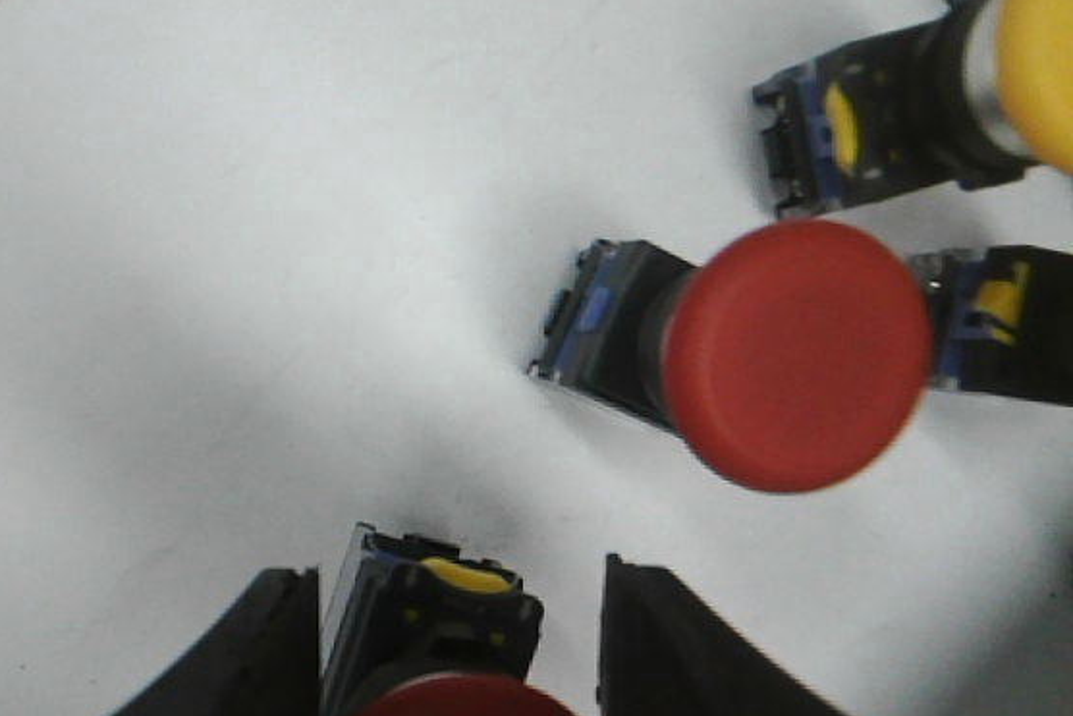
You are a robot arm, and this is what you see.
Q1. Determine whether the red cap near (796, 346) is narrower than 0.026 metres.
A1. no

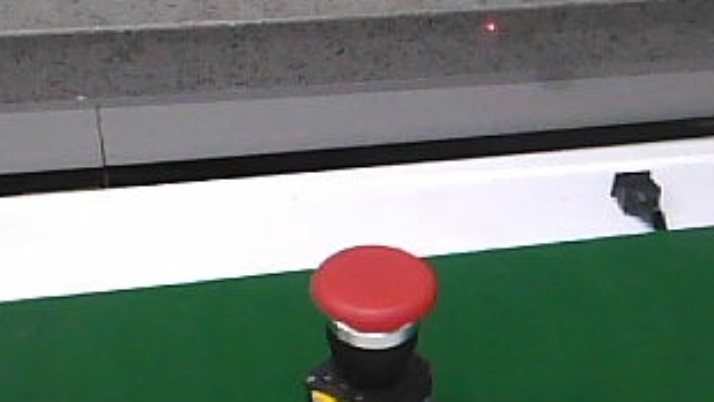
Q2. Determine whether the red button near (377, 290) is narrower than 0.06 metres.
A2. yes

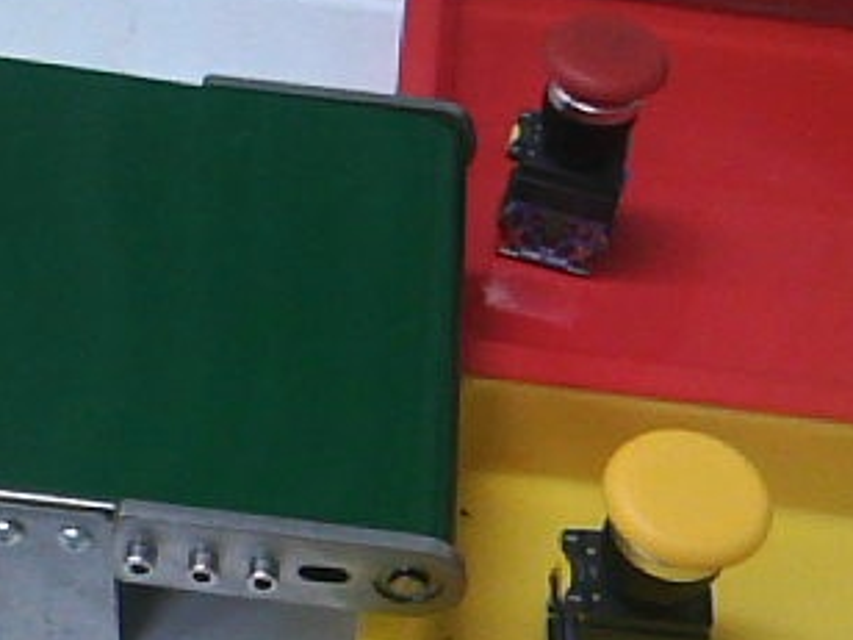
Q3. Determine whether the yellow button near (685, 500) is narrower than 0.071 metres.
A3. yes

